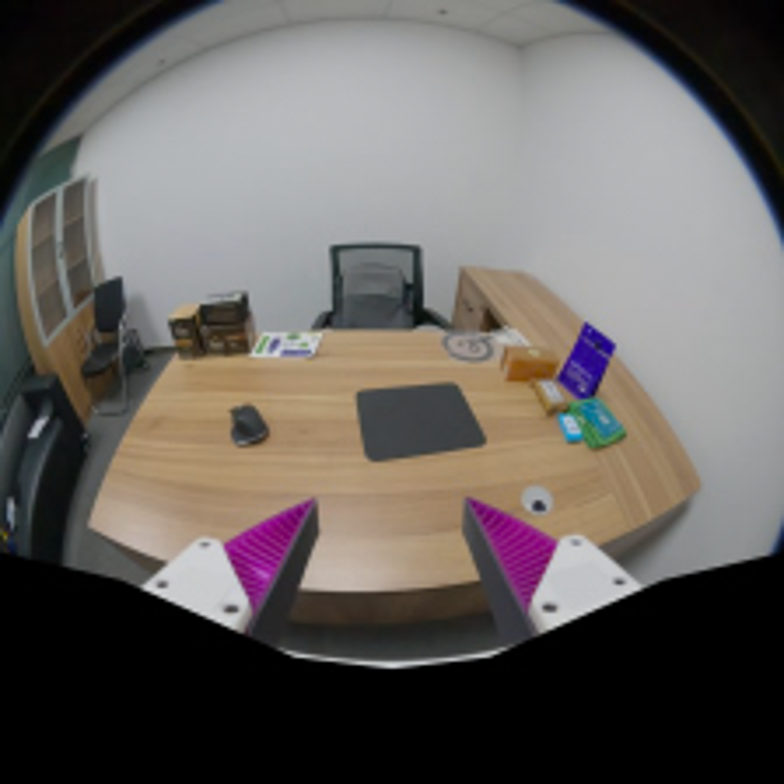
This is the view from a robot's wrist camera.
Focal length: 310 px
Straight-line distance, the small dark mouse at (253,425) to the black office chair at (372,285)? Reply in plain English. About 864 millimetres, straight-line.
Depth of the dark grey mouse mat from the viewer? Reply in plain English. Roughly 652 millimetres.
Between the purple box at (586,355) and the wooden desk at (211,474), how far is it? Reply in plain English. Estimated: 947 millimetres.
